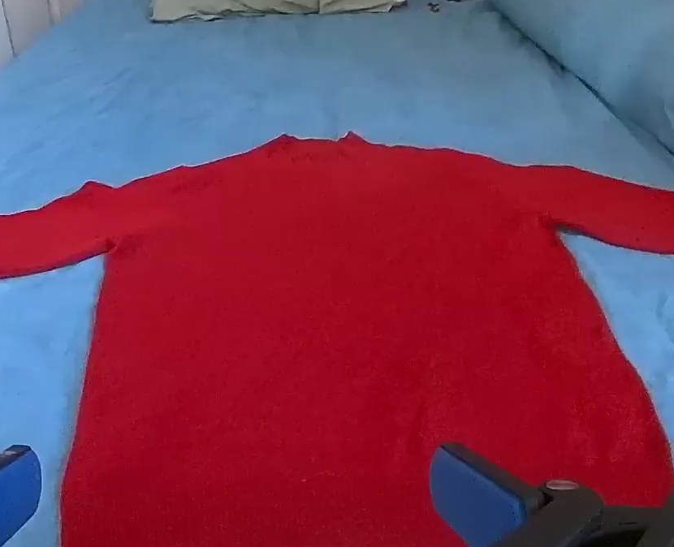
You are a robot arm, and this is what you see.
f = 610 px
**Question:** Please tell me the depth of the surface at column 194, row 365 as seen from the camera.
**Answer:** about 473 millimetres

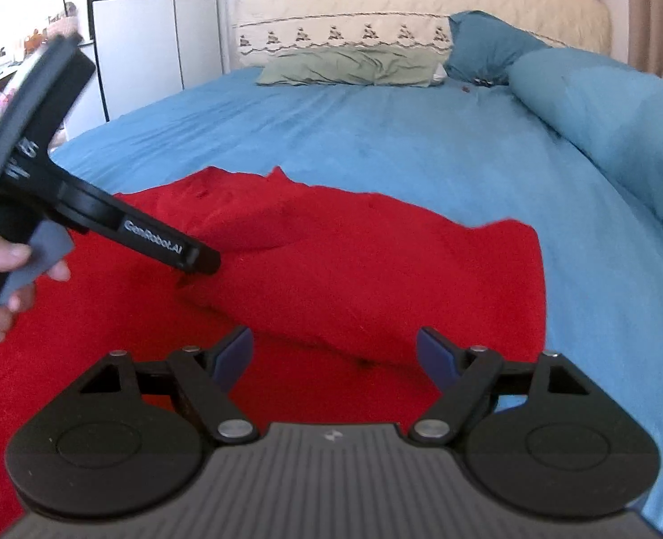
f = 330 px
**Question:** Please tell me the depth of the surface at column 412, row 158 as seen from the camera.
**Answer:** about 392 millimetres

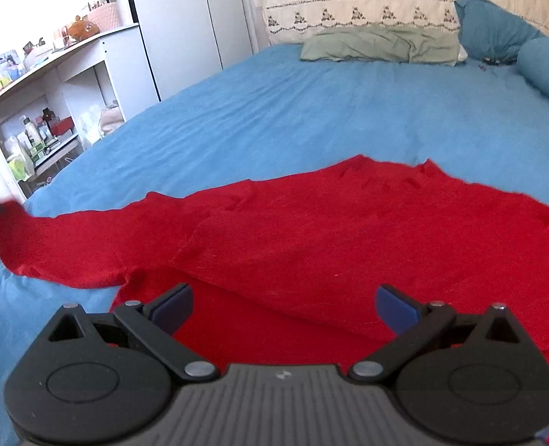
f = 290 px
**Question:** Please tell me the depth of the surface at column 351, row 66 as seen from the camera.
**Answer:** about 820 millimetres

